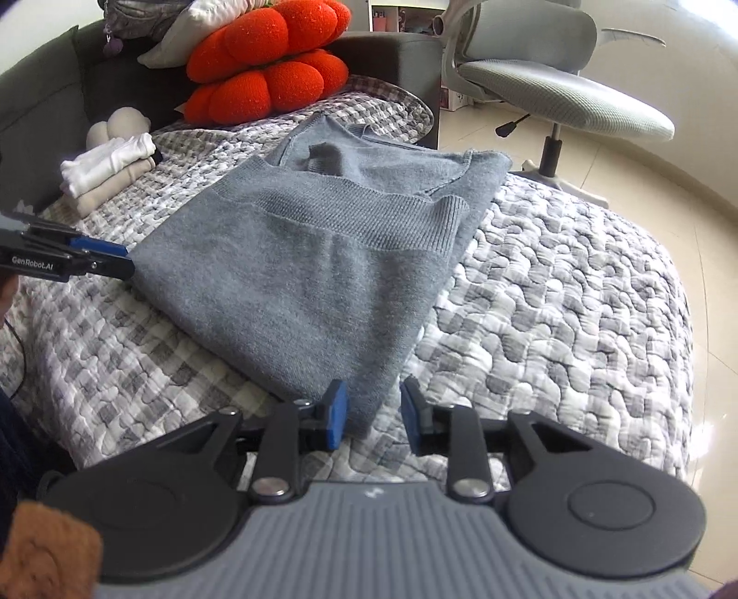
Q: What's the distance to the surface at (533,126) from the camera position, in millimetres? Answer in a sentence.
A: The distance from the camera to the surface at (533,126) is 1597 millimetres.
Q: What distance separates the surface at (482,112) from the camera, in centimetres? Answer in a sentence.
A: The range from the camera to the surface at (482,112) is 172.2 centimetres.
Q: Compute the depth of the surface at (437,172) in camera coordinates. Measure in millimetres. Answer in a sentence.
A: The surface at (437,172) is at a depth of 321 millimetres.
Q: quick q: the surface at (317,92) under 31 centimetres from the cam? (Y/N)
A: N
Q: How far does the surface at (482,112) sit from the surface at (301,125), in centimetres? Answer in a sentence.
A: The straight-line distance between the surface at (301,125) and the surface at (482,112) is 176.7 centimetres.
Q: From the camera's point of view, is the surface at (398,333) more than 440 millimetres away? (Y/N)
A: N
